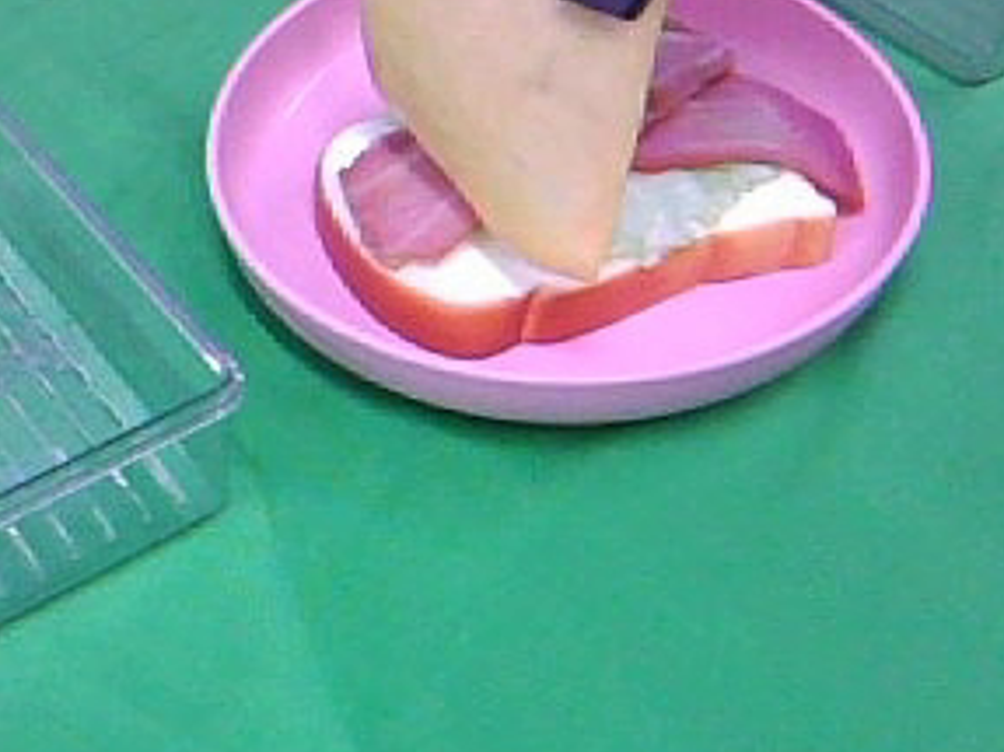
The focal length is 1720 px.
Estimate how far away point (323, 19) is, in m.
0.564
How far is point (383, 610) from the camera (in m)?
0.442
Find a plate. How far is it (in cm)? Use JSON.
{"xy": [715, 341], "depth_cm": 49.4}
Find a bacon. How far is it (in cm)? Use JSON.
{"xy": [746, 120], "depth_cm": 51.6}
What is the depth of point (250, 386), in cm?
49.7
